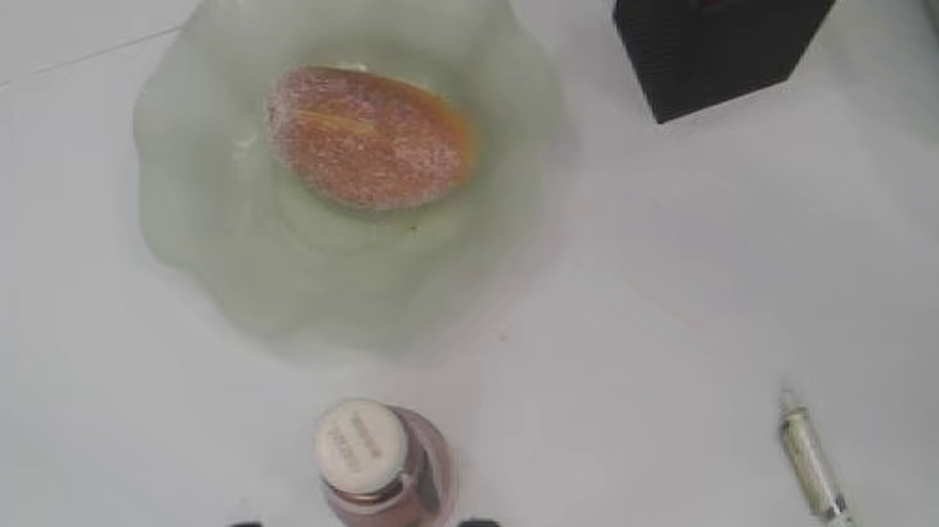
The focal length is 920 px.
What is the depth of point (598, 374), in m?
0.468
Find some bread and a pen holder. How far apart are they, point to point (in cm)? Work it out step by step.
Bread: at (370, 141), depth ≈ 45.2 cm
Pen holder: at (700, 53), depth ≈ 42.9 cm
Difference across the image ≈ 15.5 cm
Depth difference = 45.2 − 42.9 = 2.3 cm
Total distance = √(difference across the image² + depth difference²) = √(15.5² + 2.3²) = 15.7 cm
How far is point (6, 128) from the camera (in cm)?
55.9
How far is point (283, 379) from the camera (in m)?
0.493
